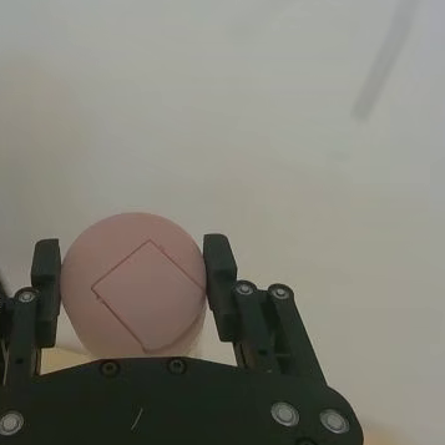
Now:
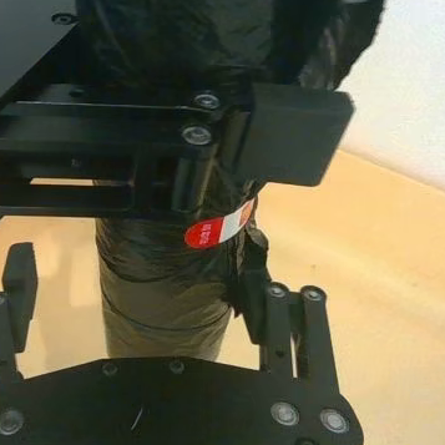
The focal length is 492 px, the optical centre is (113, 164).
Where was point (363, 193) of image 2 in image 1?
hidden
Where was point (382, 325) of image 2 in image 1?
out of view
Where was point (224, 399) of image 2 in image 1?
on the gripper
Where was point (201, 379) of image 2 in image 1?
on the gripper
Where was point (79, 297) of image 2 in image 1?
out of view
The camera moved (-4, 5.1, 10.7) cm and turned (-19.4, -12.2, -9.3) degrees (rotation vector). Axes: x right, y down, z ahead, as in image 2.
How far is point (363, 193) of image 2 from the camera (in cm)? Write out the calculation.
Same point in image 1: hidden, so can't triangulate
Depth ≈ 30.7 cm
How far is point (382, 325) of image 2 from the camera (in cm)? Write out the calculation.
Same point in image 1: out of view, so can't triangulate
Depth ≈ 29.0 cm
